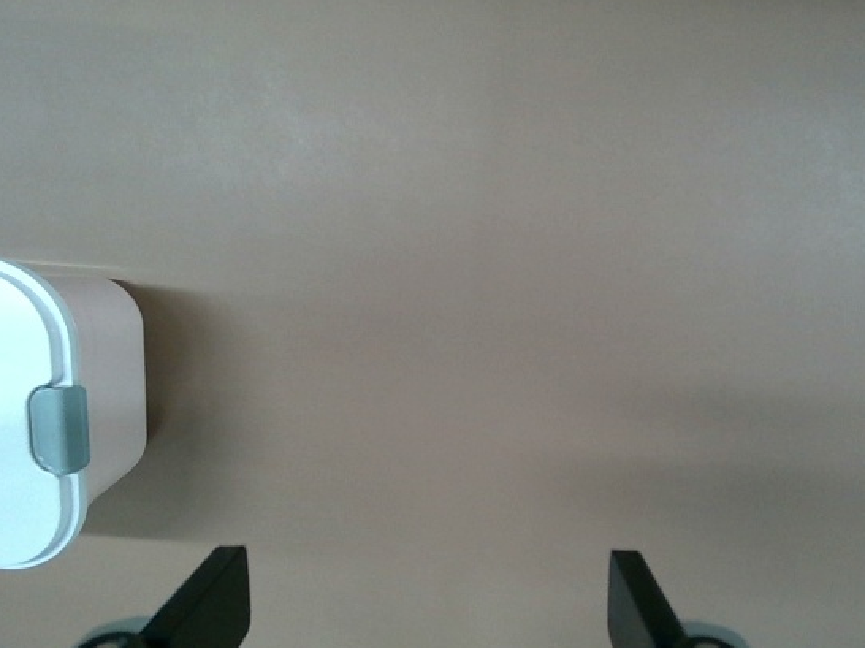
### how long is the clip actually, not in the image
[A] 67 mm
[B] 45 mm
A

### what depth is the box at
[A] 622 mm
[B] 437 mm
B

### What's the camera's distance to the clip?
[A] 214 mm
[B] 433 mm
B

